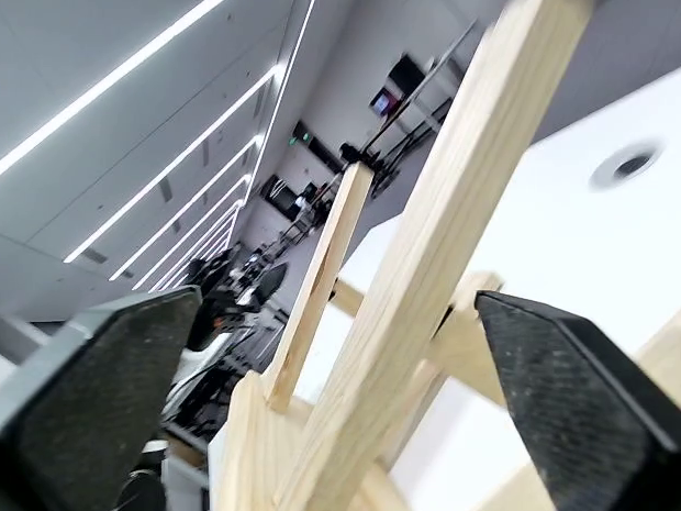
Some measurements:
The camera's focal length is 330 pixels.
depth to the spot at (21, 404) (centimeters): 4.6
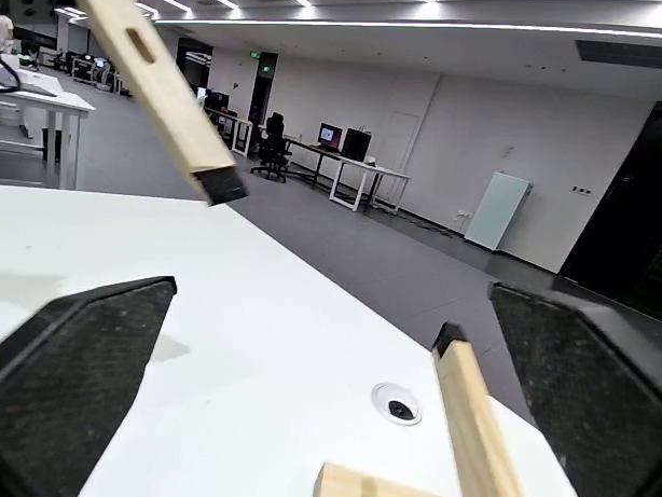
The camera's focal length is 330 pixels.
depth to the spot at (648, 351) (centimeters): 5.3
